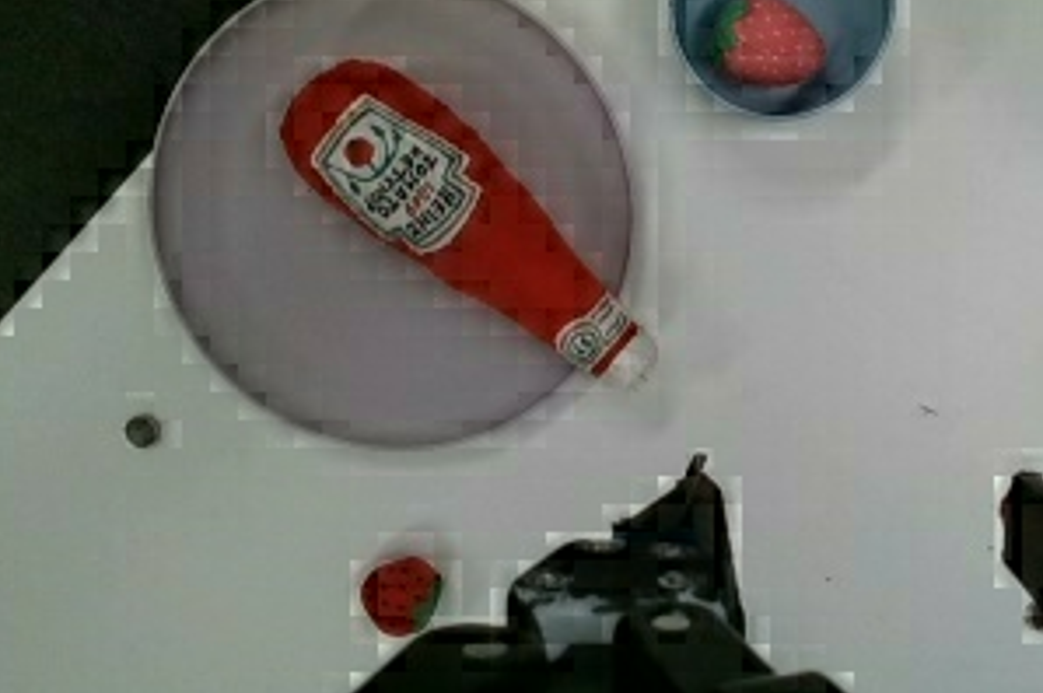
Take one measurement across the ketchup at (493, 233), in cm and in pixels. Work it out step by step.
True span ≈ 21.2 cm
Opposite edges: (303, 90), (653, 353)
Span in the image = √((653 - 303)² + (353 - 90)²) = 438 px
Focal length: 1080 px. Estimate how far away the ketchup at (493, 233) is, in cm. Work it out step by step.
Distance = focal length · true span / span in the image = 1080 · 21.2 / 438 = 52.3 cm
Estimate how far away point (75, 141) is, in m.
1.276
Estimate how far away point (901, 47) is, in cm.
58.4
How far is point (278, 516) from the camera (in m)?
0.568
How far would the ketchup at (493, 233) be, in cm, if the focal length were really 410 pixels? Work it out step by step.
Distance = focal length · true span / span in the image = 410 · 21.2 / 438 = 19.8 cm
